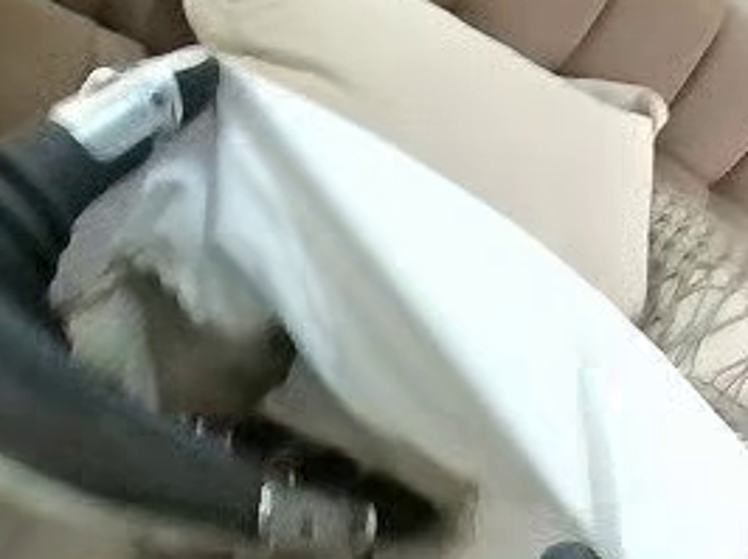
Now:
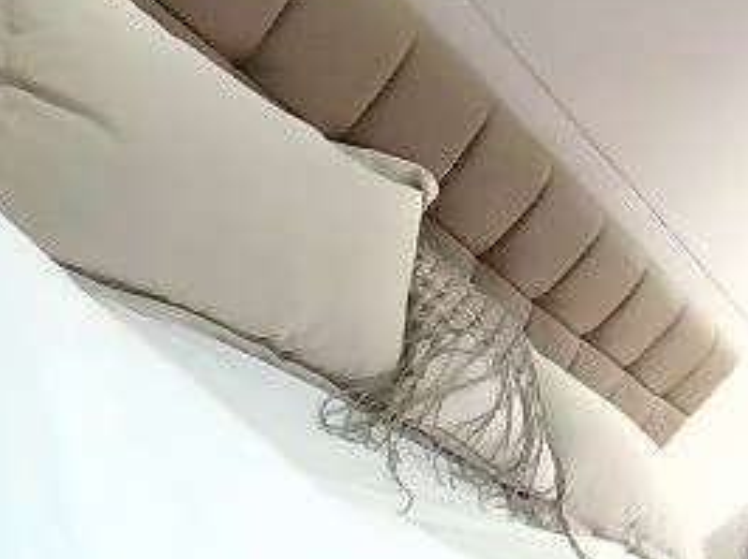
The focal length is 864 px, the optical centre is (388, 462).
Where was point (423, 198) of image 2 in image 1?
[652, 125]
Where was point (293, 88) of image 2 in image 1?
[508, 18]
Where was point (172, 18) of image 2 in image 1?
out of view
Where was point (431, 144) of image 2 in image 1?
[658, 64]
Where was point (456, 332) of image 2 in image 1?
[707, 267]
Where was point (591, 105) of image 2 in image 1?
out of view
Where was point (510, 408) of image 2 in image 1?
out of view
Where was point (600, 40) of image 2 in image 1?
out of view
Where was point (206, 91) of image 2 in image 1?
[425, 34]
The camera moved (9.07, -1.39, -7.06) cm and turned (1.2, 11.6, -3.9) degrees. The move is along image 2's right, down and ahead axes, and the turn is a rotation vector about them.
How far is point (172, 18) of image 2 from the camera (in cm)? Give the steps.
Match in image 1: out of view, so can't triangulate
Depth: about 109.4 cm
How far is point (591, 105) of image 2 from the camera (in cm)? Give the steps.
Match in image 1: out of view, so can't triangulate
Depth: about 161.3 cm
